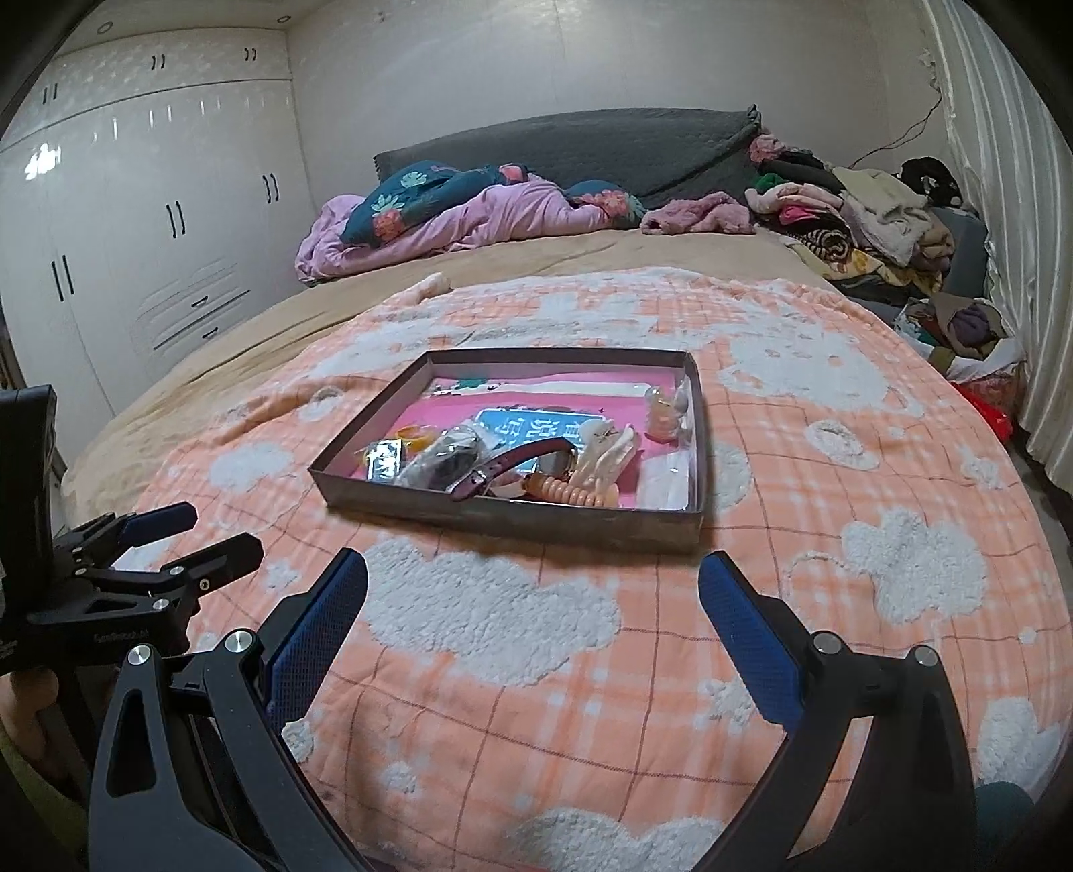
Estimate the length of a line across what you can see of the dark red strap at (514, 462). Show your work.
Real size ≈ 9.4 cm
Edges: (449, 492), (565, 439)
Apparent size = √((565 - 449)² + (492 - 439)²) = 128 px
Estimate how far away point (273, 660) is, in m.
0.062
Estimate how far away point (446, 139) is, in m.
1.859
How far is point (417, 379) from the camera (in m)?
0.461
